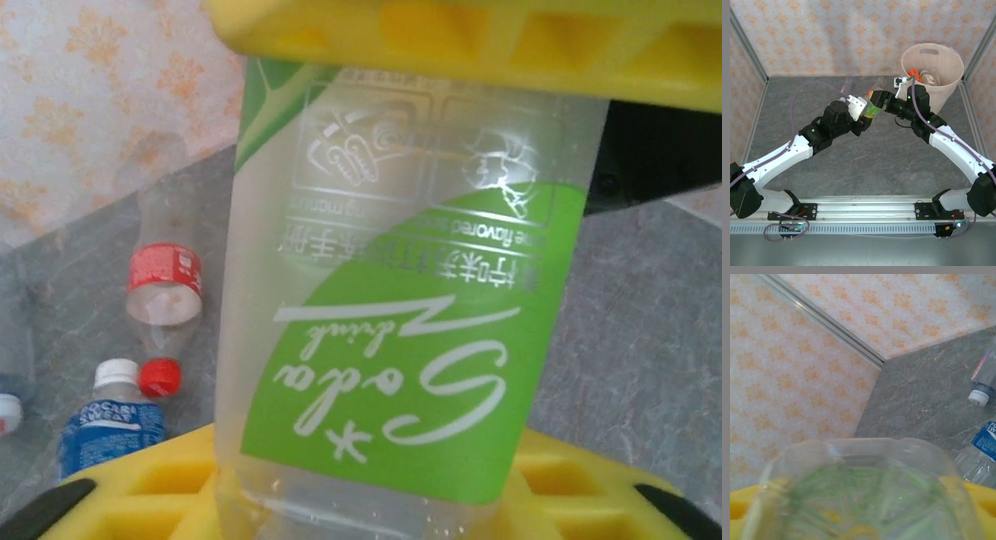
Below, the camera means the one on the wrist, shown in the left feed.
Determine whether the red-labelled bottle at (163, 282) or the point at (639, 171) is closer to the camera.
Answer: the point at (639, 171)
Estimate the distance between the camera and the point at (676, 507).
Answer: 5.8cm
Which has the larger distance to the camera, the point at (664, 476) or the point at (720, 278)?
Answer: the point at (720, 278)
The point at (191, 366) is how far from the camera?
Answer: 38.2cm
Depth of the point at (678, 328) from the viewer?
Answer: 41.2cm
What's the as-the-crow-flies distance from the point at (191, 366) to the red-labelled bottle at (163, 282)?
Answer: 7.6cm
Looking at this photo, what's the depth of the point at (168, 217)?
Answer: 49.9cm
